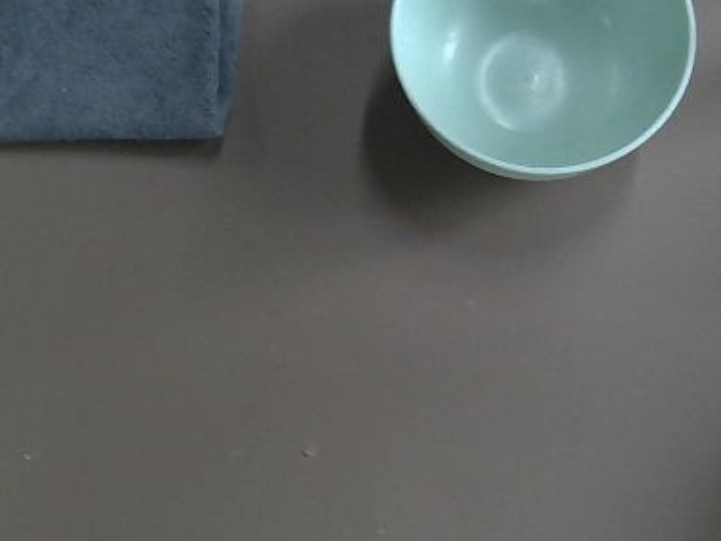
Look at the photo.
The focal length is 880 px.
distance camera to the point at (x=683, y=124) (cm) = 43.2
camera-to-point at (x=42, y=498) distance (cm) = 41.1
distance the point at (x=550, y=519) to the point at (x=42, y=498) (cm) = 23.3
